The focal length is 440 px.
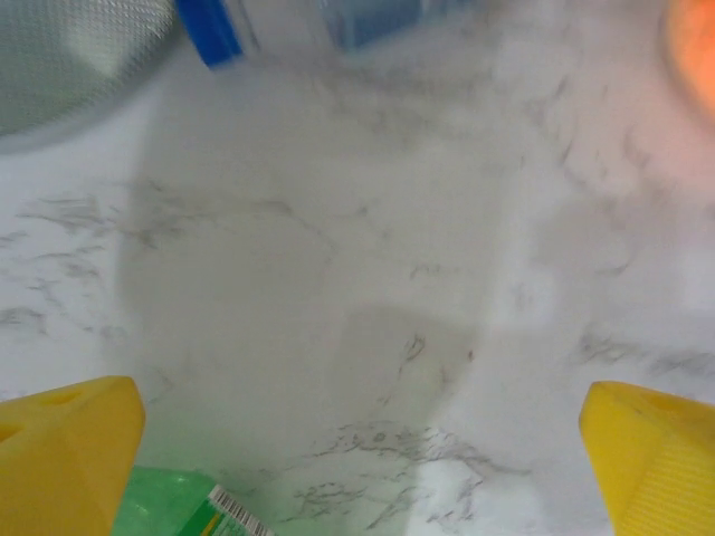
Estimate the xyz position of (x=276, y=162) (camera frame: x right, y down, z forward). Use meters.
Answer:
(-0.040, -0.052, 0.217)

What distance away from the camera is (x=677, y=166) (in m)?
0.22

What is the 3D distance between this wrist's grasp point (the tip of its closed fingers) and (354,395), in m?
0.12

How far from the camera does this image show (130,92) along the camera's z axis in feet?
0.71

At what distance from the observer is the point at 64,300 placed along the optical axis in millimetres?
208

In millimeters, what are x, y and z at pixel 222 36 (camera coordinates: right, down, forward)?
(-56, -97, 184)

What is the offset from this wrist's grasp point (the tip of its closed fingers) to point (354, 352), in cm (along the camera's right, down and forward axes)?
(-0.2, 1.1, 11.3)

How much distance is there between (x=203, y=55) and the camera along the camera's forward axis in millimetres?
187

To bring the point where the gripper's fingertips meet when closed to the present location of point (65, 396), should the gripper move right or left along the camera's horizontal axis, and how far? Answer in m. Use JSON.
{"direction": "left", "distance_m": 0.056}

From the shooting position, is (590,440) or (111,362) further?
(111,362)

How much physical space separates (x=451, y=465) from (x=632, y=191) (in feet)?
0.53

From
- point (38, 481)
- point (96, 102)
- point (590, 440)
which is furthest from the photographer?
point (96, 102)

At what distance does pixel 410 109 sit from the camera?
0.22m

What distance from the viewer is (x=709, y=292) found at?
214mm

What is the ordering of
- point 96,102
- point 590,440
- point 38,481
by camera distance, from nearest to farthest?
1. point 38,481
2. point 590,440
3. point 96,102

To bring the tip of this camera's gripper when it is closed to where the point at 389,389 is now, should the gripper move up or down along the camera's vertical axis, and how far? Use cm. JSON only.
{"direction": "down", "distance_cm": 2.8}

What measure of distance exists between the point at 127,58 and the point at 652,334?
27.6cm

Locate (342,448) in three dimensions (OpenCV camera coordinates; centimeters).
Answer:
(-0.6, 8.5, 20.3)

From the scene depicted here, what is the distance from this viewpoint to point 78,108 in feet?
0.65

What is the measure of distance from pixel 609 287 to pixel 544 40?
132 mm

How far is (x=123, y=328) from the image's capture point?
0.21 metres

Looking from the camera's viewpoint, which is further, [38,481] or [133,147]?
[133,147]

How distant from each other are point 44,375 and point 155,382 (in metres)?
0.05

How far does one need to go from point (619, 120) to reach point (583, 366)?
0.13 metres

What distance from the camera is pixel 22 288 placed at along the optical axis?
208 mm

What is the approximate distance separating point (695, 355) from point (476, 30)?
0.20 metres

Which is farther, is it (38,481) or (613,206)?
(613,206)
